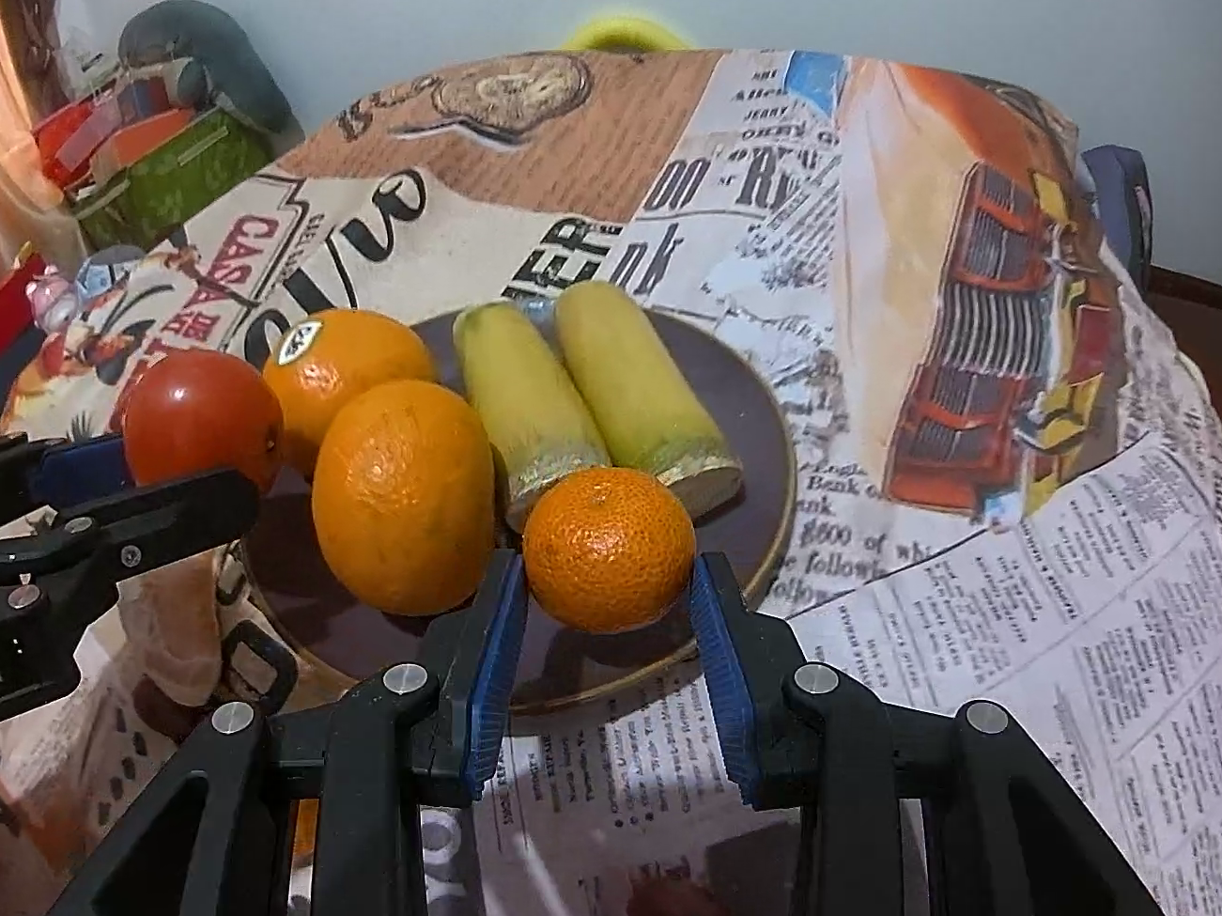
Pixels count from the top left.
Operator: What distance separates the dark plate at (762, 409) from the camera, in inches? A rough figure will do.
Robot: about 8 inches
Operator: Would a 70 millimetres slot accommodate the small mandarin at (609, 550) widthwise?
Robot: yes
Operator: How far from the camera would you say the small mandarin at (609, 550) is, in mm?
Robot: about 108 millimetres
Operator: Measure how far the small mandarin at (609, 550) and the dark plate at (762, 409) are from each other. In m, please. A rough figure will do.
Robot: about 0.11 metres
